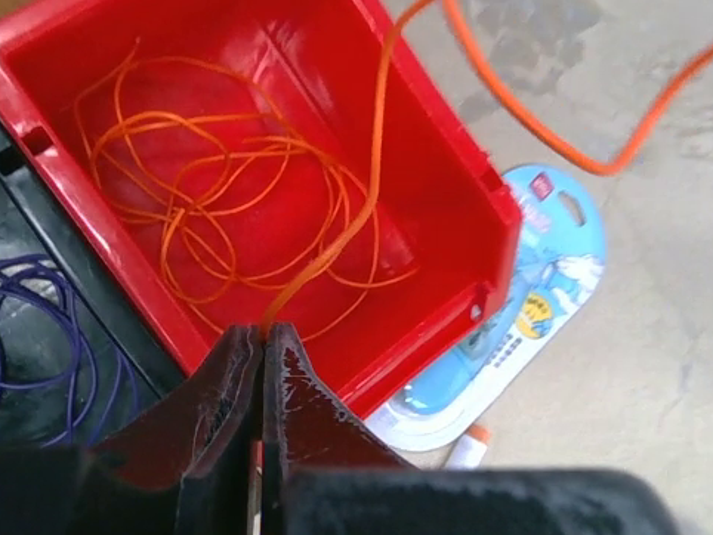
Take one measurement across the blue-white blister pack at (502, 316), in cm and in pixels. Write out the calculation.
Physical size: about 15.9 cm
Opposite edges: (429, 448), (578, 182)
Apparent size = sqrt((578 - 429)^2 + (448 - 182)^2) = 305 px
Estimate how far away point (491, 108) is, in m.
0.329
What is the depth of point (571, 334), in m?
0.329
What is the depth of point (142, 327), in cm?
18.3
